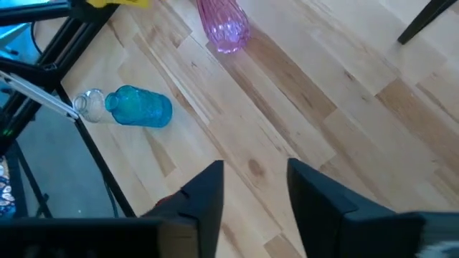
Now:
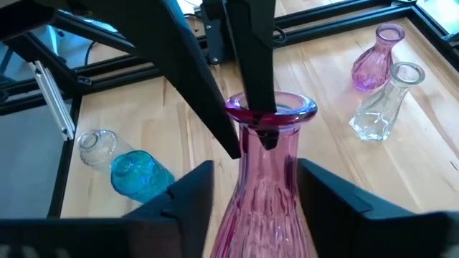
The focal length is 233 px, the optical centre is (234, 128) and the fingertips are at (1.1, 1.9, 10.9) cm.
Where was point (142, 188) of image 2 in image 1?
[143, 115]
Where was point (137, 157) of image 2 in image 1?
[122, 93]
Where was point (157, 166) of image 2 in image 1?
[141, 91]
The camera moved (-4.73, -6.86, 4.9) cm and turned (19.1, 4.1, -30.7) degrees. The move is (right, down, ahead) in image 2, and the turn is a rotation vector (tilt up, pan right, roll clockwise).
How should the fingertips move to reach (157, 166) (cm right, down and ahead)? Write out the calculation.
Same point in image 1: (141, 91)
Lens distortion: small
Corrected for the turn = (141, 91) rotated by (-19.1, -4.1, 30.7) degrees = (137, 119)
Parallax in y = 119 - 166 = -47 px
Pixels from centre = 119 - 128 = -9 px
Depth = (focal length * move down - pixels from centre * move ahead) / parallax = (233 * (-6.86) - (-9) * 4.9) / (-47) = (-1598.38 - (-44.1)) / (-47) = -1554.28 / (-47) = 33.1 cm
Right of the camera = (x - centre x) * depth / focal length = (157 - 234) * 33.1 / 233 = -10.9 cm
Down from the camera = (y - centre y) * depth / focal length = (166 - 128) * 33.1 / 233 = 5.4 cm
Offset = (right, down, depth) - fingertips = (-10.9, 5.4, 33.1) - (1.1, 1.9, 10.9) = (-12.0, 3.5, 22.2) cm
Between the fingers? no
